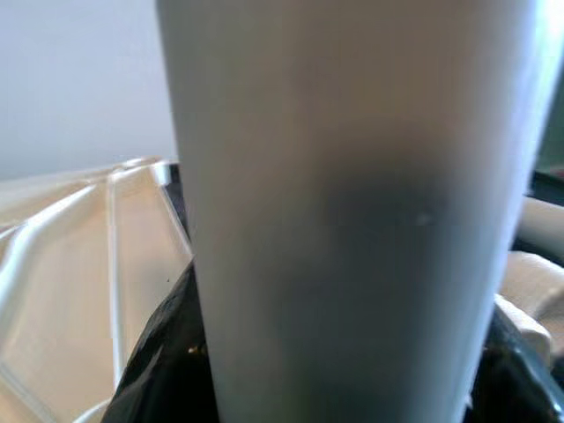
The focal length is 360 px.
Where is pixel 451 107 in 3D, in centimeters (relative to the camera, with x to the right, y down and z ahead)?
(2.2, -1.3, 4.7)

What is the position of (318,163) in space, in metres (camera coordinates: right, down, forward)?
(0.005, -0.006, 0.048)

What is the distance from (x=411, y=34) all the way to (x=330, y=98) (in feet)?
0.040

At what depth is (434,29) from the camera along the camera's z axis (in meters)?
0.044

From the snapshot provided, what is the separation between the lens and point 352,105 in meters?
0.046

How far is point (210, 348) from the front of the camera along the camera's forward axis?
61mm

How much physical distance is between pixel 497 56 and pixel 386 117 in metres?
0.018

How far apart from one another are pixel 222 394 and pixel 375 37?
60 mm

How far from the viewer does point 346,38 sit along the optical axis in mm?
43

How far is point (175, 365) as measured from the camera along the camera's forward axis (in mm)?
59

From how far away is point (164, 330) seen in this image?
6.4cm

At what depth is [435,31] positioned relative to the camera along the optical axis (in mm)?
44

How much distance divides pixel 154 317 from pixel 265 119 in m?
0.046

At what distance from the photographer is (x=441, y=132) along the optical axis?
48mm

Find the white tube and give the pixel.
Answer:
(352,211)
